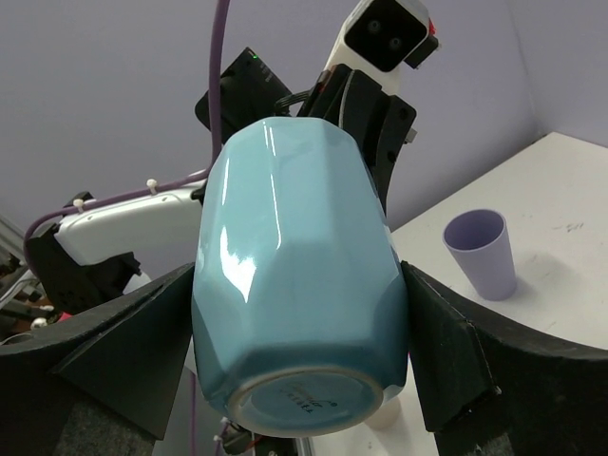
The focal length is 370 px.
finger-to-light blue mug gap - 5 centimeters
